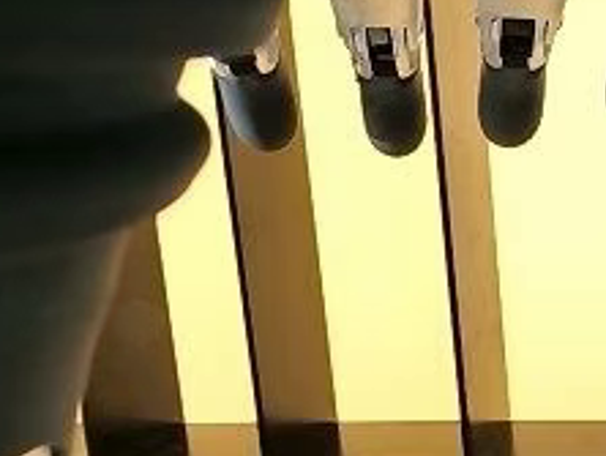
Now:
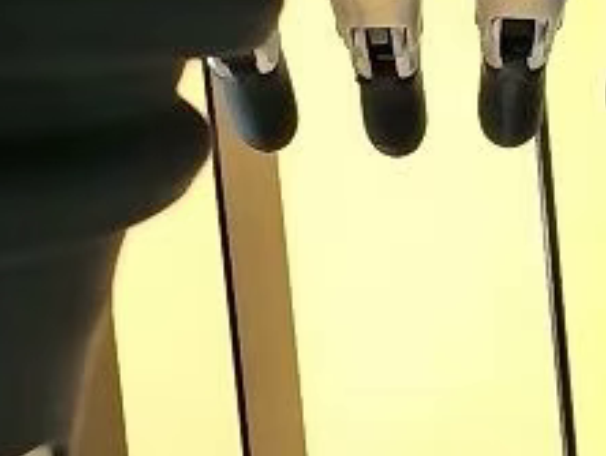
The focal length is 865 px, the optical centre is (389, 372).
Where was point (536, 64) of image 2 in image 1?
on the gripper
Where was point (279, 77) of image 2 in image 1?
on the gripper
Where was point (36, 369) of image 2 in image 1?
on the gripper
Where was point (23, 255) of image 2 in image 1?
on the gripper
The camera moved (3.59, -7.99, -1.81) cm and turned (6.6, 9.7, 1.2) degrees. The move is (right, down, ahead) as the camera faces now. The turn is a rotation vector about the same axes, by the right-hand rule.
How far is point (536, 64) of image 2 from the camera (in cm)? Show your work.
Match in image 1: it moves with the camera, so can't triangulate
Depth ≈ 15.8 cm
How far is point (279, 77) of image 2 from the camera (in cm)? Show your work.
Match in image 1: it moves with the camera, so can't triangulate
Depth ≈ 15.5 cm
